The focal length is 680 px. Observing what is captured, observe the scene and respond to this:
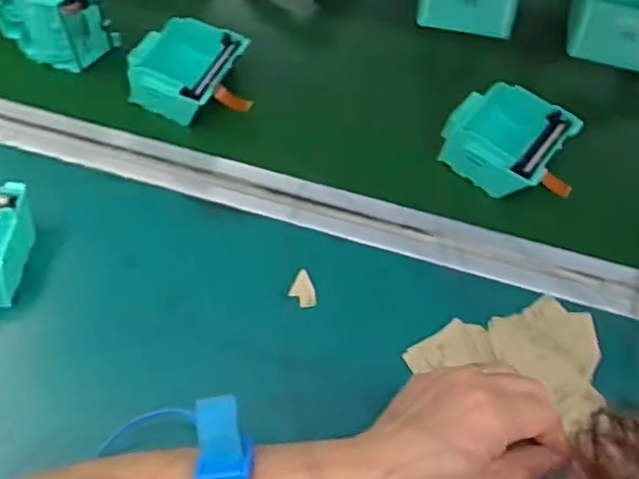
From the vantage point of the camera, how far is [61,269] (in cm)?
46.5

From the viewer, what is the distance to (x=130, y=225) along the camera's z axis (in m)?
0.485

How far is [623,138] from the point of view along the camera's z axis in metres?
0.570

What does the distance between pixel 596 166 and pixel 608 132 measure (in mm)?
30

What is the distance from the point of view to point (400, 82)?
1.835 feet

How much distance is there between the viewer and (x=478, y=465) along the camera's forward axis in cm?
31.9

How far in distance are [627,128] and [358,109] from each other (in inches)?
8.90

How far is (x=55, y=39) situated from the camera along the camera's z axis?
20.43 inches

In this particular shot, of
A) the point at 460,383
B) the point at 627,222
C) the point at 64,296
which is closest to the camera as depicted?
the point at 460,383

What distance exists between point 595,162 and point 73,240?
432 mm

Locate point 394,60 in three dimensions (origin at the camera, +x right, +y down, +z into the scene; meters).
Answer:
(0.063, -0.150, 0.562)

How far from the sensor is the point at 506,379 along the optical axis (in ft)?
1.118

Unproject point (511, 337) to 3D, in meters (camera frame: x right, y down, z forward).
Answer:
(0.125, 0.063, 0.446)

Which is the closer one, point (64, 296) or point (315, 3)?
point (64, 296)

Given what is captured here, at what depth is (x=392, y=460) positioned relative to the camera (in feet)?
1.101

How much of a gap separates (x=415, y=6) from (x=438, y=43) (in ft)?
0.121

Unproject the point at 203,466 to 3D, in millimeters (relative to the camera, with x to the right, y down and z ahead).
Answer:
(-55, 108, 331)

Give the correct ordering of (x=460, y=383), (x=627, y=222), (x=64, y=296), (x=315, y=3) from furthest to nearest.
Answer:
(x=315, y=3)
(x=627, y=222)
(x=64, y=296)
(x=460, y=383)

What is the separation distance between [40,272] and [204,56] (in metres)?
0.200

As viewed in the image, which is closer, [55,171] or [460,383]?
[460,383]

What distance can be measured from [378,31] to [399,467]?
14.60 inches

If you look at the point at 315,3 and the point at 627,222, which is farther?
the point at 315,3

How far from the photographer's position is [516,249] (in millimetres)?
475
